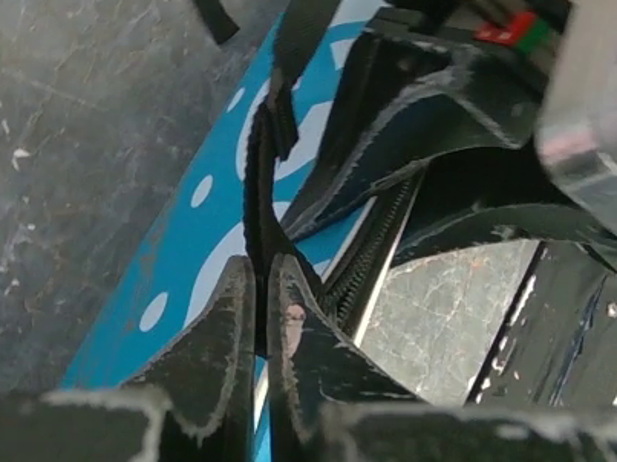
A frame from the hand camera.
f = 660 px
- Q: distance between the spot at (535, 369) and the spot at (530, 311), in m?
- Approximately 0.042 meters.
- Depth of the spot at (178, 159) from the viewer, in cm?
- Approximately 40.5 centimeters.
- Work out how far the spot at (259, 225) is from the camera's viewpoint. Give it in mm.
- Approximately 165 millimeters.
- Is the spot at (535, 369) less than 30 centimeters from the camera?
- No.
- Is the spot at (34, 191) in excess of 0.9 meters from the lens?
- No.
